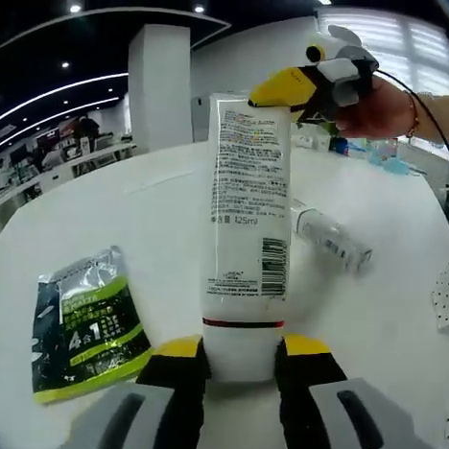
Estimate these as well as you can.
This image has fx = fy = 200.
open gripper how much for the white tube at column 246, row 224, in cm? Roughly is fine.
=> 4 centimeters
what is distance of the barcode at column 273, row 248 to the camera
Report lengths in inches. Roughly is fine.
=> 4 inches
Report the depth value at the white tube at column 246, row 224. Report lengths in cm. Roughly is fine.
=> 10 centimeters
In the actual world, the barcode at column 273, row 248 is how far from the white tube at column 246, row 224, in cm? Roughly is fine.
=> 2 centimeters
